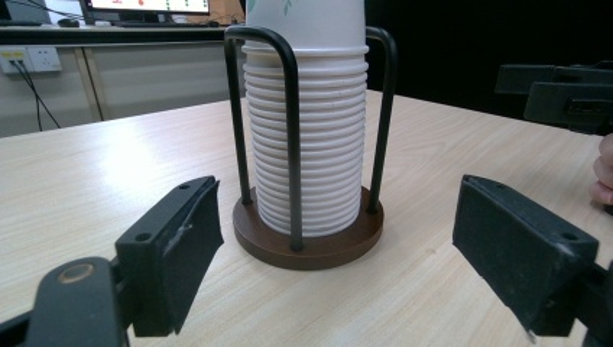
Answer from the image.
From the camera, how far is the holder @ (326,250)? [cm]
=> 18.6 centimeters
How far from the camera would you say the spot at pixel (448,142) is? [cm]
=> 38.9 centimeters
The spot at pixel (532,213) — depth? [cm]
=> 7.2 centimeters
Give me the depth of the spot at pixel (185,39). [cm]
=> 147.3 centimeters
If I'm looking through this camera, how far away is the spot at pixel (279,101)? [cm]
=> 16.4 centimeters
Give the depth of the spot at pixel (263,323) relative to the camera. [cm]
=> 15.4 centimeters
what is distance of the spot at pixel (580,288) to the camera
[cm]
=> 6.2 centimeters
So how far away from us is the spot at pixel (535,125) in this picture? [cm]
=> 46.4 centimeters
